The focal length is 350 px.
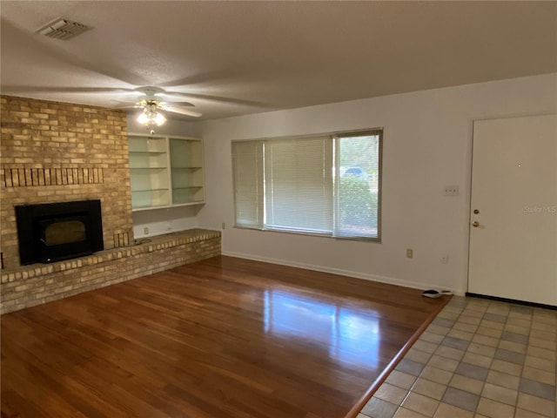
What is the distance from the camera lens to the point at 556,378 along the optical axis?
241 cm

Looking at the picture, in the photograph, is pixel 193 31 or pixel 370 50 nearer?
pixel 193 31

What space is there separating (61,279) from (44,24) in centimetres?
307

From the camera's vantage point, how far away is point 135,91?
12.3ft

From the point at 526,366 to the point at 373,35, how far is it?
2.59 metres

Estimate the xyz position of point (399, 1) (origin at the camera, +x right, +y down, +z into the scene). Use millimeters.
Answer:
(645, -1111, 1883)

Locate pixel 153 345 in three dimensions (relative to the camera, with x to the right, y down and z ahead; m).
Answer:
(-1.06, 1.16, 2.99)

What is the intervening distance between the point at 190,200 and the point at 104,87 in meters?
2.90

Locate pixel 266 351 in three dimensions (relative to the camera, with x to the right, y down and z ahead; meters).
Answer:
(-0.10, 1.16, 2.87)

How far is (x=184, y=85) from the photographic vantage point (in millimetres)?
3531

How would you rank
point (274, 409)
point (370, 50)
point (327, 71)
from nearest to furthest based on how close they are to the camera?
point (274, 409)
point (370, 50)
point (327, 71)

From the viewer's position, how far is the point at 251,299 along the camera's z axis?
404cm

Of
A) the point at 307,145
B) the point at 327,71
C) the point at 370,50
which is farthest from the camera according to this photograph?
the point at 307,145

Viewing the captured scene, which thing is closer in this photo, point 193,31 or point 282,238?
point 193,31

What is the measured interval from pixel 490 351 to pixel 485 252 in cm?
137

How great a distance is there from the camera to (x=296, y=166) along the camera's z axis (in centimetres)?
520

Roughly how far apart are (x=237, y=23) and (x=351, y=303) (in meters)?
2.96

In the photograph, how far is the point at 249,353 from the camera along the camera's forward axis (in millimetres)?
2842

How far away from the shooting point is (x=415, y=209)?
4.24 meters

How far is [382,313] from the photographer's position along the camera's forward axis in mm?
3574

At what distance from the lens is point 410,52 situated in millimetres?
2715

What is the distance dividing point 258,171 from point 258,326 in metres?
2.85

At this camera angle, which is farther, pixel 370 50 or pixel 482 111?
pixel 482 111
